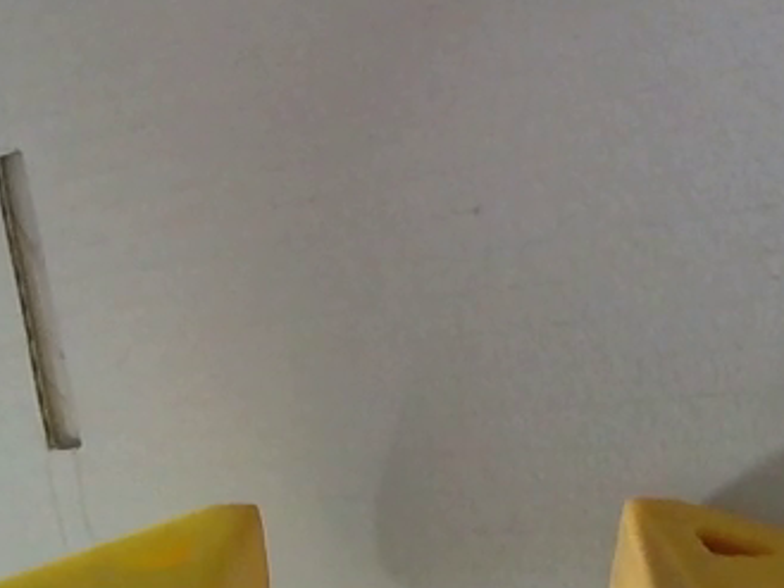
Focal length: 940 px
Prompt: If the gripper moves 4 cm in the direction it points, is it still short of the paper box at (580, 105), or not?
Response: no

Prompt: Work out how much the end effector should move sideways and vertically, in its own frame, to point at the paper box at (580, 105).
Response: 1.4 cm to the right, 4.0 cm up

